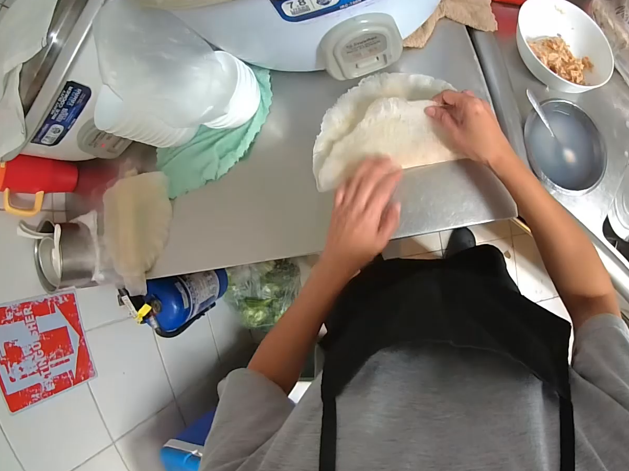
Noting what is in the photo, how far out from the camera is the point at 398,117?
39.3cm

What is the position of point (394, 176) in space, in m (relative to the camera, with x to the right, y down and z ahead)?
(0.094, -0.071, 0.368)

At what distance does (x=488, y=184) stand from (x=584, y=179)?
192 mm

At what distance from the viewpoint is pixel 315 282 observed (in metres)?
0.380

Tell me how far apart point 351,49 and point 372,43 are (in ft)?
0.086

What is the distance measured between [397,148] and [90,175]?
727 millimetres

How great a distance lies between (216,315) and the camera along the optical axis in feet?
4.040

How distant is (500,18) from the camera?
37.1 centimetres

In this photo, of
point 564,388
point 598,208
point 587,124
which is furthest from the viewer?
point 598,208

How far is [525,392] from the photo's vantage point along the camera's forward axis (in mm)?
181

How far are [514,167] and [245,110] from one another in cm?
37.3

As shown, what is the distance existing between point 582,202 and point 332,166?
426 mm

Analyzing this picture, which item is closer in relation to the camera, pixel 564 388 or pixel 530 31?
pixel 564 388

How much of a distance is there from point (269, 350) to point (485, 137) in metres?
0.360

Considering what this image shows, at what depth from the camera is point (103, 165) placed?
26.59 inches

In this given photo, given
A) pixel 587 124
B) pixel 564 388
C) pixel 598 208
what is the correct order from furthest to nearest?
pixel 598 208 → pixel 587 124 → pixel 564 388

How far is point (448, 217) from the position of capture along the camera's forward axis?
0.412m

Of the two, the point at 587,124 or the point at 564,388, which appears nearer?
the point at 564,388

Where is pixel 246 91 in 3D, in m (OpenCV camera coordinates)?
(-0.100, -0.201, 0.413)

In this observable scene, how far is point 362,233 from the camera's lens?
14.42 inches

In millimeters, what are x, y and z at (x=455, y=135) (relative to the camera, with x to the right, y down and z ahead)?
(165, -120, 341)

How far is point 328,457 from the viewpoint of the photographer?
0.587ft
